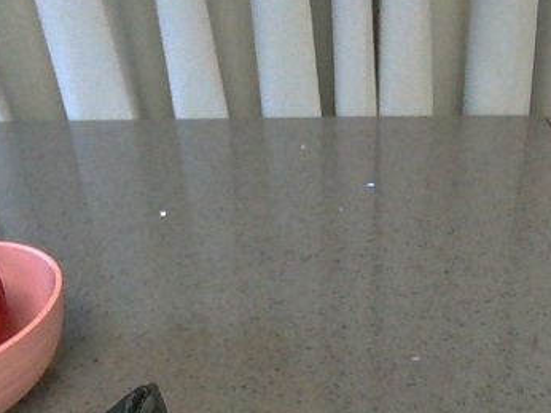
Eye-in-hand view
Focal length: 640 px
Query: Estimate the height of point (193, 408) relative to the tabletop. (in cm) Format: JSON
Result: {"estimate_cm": 0.0}
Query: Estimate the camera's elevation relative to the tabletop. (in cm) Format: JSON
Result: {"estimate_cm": 23.0}
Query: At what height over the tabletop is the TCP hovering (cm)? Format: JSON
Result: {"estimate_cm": 16.0}
